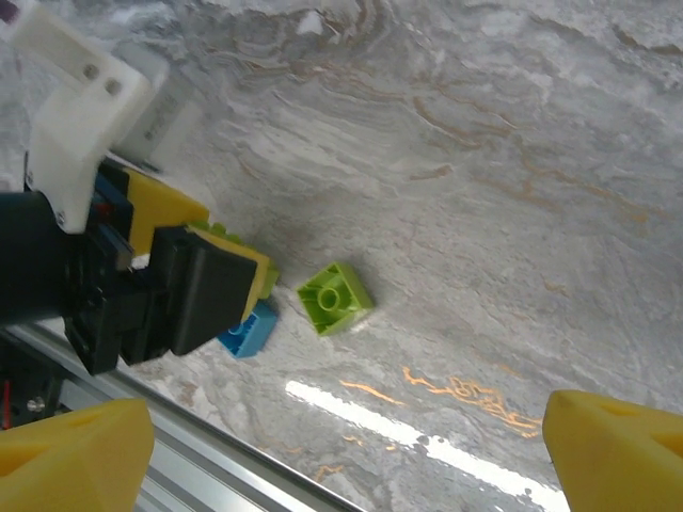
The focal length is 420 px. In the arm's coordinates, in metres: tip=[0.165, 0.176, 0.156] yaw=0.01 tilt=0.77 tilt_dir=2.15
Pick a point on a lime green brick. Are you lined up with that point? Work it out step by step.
Lime green brick: at (335, 299)
Spot straight below the gripper: (474, 366)
Error right in the picture ≈ -0.074 m
Error up in the picture ≈ 0.039 m
Picture right, in the arm's axes = (cos(yaw), sin(yaw)) = (cos(0.01), sin(0.01)) = (1.000, 0.010)
Picture up, in the arm's axes = (-sin(yaw), cos(yaw)) = (-0.010, 1.000)
Move = error right · picture right + error up · picture up = -0.074 · (1.000, 0.010) + 0.039 · (-0.010, 1.000) = (-0.074, 0.038) m
New position = tip + move = (0.165, 0.176) + (-0.074, 0.038) = (0.091, 0.214) m
Distance to move = √((-0.074)² + 0.038²) = 0.083 m
Lined up (within 0.02 m)? 0.083 ≥ 0.02, so no
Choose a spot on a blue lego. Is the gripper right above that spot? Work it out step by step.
Blue lego: at (245, 338)
Spot straight below the gripper: (474, 366)
Error right in the picture ≈ -0.132 m
Error up in the picture ≈ 0.016 m
Picture right, in the arm's axes = (cos(yaw), sin(yaw)) = (cos(0.01), sin(0.01)) = (1.000, 0.010)
Picture up, in the arm's axes = (-sin(yaw), cos(yaw)) = (-0.010, 1.000)
Move = error right · picture right + error up · picture up = -0.132 · (1.000, 0.010) + 0.016 · (-0.010, 1.000) = (-0.132, 0.015) m
New position = tip + move = (0.165, 0.176) + (-0.132, 0.015) = (0.033, 0.191) m
Distance to move = √((-0.132)² + 0.015²) = 0.133 m
Lined up (within 0.02 m)? 0.133 ≥ 0.02, so no
